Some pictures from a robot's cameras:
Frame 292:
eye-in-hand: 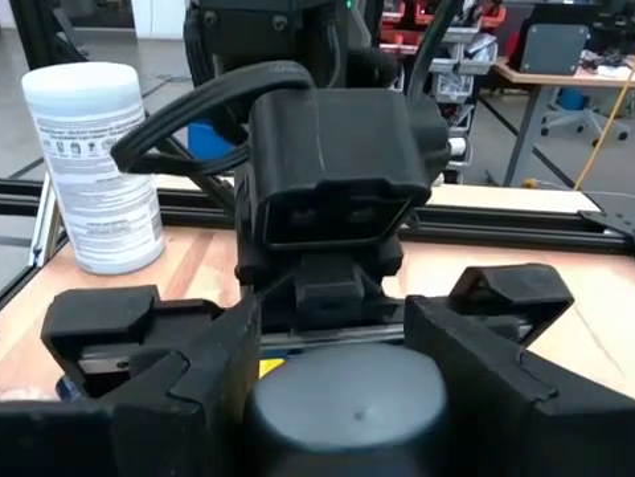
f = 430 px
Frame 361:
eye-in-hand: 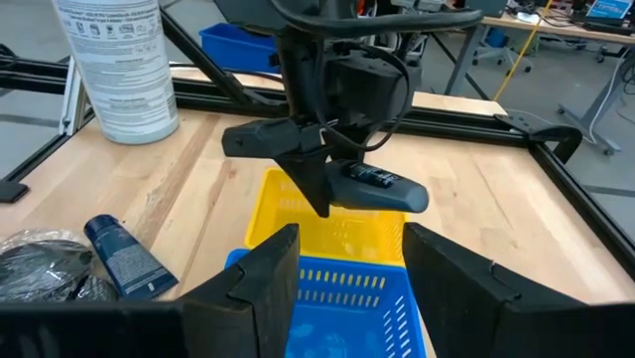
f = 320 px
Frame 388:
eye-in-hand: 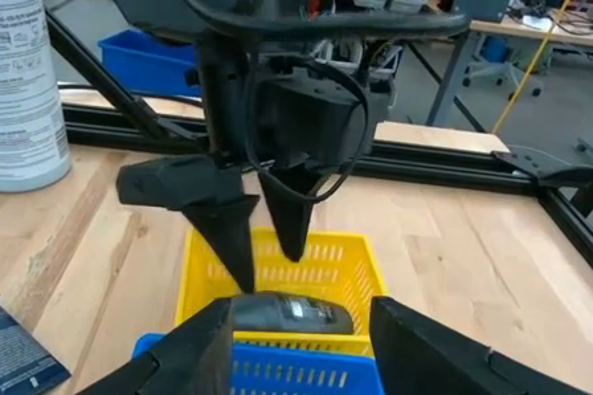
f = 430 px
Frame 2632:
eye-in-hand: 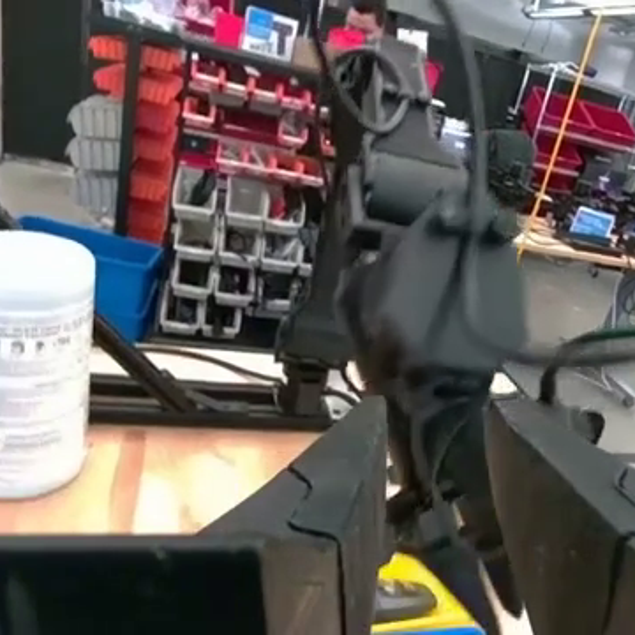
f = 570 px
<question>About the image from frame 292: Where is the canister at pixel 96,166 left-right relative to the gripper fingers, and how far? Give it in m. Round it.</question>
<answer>left 0.20 m</answer>
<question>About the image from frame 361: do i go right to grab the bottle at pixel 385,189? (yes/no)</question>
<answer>yes</answer>
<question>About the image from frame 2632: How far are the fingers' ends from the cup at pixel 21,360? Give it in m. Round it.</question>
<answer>0.44 m</answer>
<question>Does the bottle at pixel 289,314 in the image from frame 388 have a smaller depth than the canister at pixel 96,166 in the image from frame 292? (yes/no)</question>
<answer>yes</answer>
